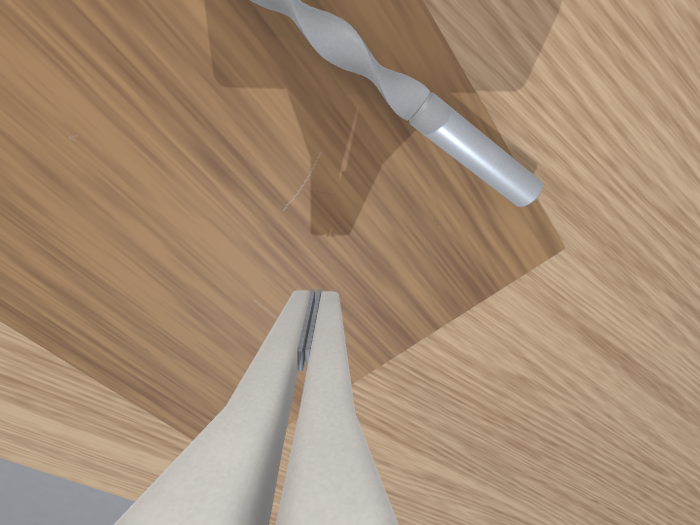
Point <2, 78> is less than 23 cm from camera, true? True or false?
true
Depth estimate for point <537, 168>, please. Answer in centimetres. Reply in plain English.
Roughly 13.2 cm.
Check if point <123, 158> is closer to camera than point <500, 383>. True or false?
true
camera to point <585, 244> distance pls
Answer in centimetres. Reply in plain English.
Somewhere near 14.8 cm.
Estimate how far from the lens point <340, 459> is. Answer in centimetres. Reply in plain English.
It's 5.1 cm away.
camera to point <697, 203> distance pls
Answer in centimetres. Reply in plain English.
Somewhere near 14.1 cm.
